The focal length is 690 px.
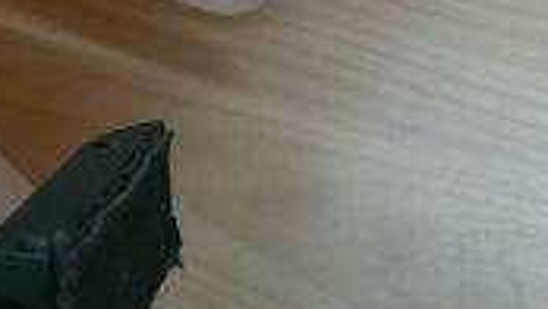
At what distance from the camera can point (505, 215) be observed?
185 mm

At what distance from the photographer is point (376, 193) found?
19.4 centimetres

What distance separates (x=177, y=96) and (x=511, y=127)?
0.338ft

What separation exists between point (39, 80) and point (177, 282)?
8.6 centimetres

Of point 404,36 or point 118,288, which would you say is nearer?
point 118,288

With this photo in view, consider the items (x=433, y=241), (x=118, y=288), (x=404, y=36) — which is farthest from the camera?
(x=404, y=36)

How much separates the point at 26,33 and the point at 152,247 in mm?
169

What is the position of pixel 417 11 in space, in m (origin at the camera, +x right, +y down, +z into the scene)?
(0.047, -0.047, 0.221)

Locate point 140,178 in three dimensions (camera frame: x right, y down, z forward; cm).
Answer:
(-1.6, 0.3, 8.7)

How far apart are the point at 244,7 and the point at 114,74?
0.05 m

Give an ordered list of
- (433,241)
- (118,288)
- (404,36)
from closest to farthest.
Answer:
1. (118,288)
2. (433,241)
3. (404,36)

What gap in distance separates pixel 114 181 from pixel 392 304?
115 millimetres

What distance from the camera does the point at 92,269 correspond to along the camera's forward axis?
0.07m

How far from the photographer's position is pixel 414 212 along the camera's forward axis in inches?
7.47

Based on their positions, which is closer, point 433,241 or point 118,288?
point 118,288

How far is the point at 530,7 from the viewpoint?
21.5cm

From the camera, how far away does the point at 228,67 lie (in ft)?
0.73

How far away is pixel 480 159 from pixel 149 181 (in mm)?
129

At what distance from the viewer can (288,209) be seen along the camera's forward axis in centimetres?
19.6

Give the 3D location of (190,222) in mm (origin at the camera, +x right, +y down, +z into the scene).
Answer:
(-23, 19, 199)

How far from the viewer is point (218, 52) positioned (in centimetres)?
22.5

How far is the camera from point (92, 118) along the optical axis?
0.22 meters

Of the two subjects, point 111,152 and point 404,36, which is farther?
point 404,36
